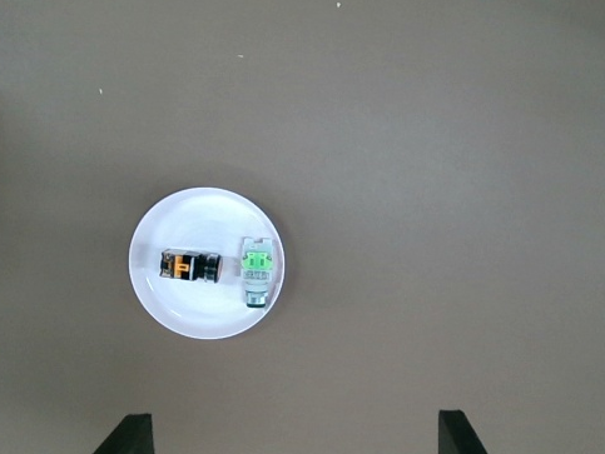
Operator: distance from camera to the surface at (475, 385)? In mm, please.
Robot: 619 millimeters
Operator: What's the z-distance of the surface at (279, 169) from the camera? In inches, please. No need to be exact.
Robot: 23 inches
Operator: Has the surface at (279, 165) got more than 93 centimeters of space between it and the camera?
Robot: no
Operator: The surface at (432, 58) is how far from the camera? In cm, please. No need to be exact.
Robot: 58 centimeters
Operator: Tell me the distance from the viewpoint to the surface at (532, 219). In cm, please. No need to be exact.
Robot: 60 centimeters
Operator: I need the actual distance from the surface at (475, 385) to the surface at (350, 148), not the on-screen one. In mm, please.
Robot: 350 millimeters
